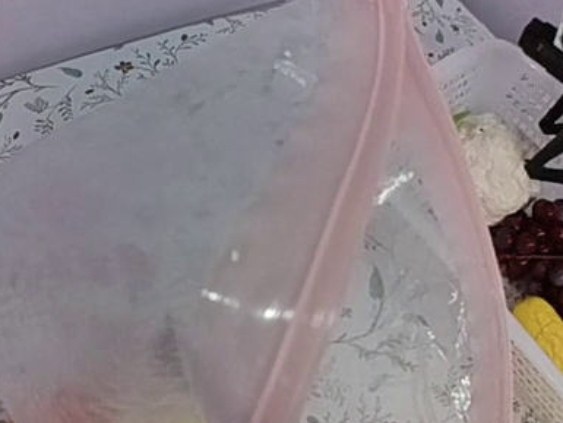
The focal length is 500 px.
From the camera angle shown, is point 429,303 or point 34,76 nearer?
point 429,303

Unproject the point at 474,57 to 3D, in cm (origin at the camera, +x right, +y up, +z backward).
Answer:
(19.2, 14.8, -45.1)

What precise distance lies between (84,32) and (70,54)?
31 millimetres

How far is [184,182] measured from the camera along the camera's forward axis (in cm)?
43.7

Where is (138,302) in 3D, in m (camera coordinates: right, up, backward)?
(-0.112, -0.072, -0.376)

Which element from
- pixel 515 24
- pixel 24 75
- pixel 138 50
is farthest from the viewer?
pixel 515 24

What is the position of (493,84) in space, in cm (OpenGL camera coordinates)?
(22.9, 13.2, -49.0)

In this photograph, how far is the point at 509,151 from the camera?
1.373ft

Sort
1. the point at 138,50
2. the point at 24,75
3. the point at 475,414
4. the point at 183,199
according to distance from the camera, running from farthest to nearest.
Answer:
the point at 138,50 > the point at 24,75 > the point at 183,199 > the point at 475,414

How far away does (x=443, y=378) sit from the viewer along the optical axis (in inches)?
14.61

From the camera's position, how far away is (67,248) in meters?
0.379

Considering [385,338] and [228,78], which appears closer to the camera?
[385,338]

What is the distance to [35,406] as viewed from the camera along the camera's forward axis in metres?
0.306

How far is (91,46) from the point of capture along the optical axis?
50.4 centimetres

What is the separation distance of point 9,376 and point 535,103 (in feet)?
1.791

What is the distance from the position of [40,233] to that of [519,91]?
1.609 ft

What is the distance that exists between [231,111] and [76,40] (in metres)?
0.192

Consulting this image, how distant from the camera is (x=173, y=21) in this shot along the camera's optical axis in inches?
21.35

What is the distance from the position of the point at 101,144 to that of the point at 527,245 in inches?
15.50

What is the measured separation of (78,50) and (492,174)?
444 millimetres

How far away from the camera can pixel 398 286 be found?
1.319ft

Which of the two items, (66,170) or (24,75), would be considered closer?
(66,170)

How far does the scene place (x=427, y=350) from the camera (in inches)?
14.98
